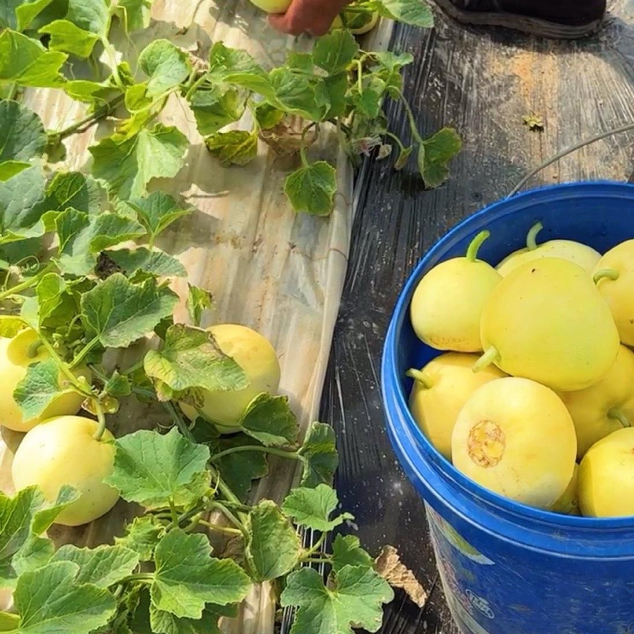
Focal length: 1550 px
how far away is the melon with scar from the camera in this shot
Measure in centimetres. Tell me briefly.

The melon with scar sits about 106.7 cm away.

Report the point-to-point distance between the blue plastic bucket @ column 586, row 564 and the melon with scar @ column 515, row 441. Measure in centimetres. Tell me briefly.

About 9.5 cm.

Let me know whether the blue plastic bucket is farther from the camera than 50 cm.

Yep.

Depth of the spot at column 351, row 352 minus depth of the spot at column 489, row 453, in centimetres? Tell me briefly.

The gap is 36.1 cm.

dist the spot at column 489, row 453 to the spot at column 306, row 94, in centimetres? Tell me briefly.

It's about 49.3 cm.

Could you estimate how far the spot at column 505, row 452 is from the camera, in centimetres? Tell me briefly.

The camera is 106.8 cm from the spot at column 505, row 452.

